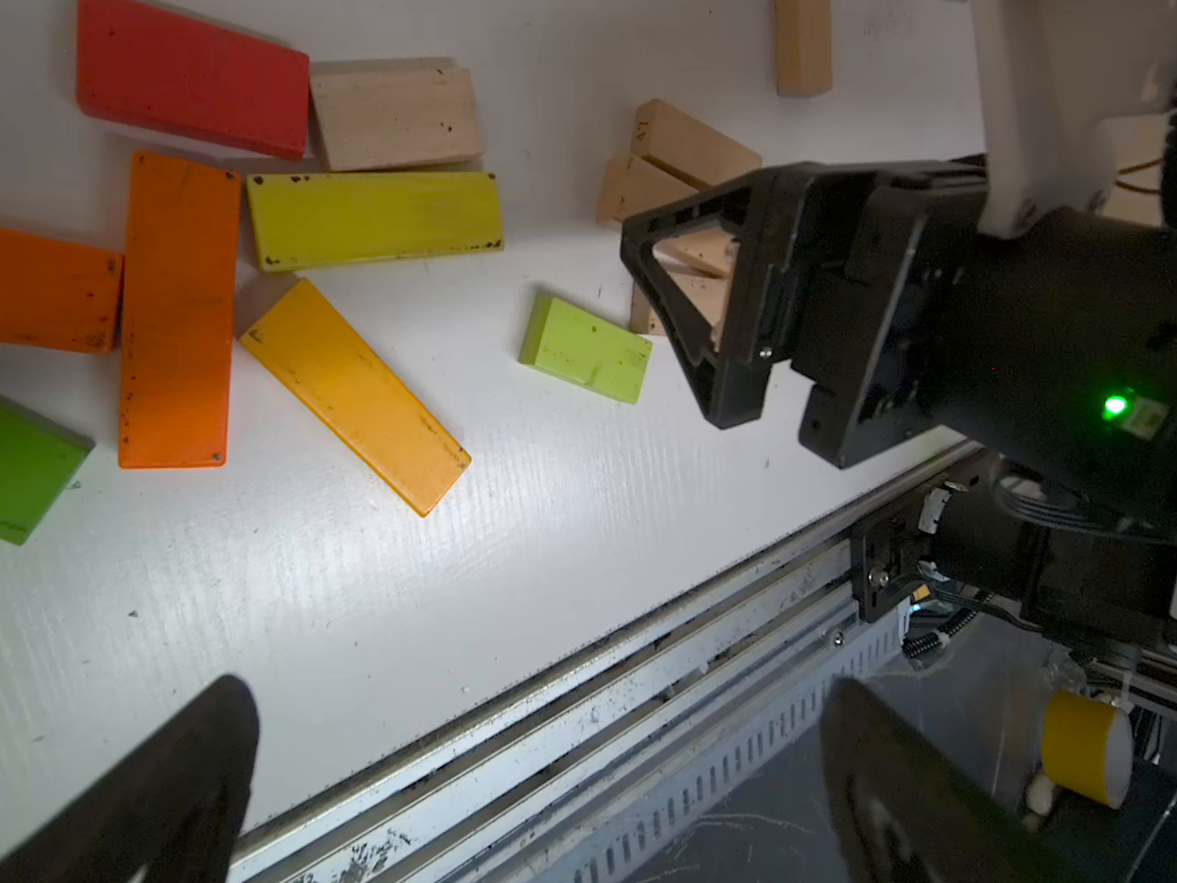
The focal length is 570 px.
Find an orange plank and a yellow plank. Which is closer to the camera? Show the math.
Orange plank: pixel (50, 303), depth ≈ 15.8 cm
Yellow plank: pixel (323, 218), depth ≈ 19.2 cm
Depths: 15.8 < 19.2
Closer: orange plank
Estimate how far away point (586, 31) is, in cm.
25.0
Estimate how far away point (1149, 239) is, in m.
0.13
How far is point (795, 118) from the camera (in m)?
0.33
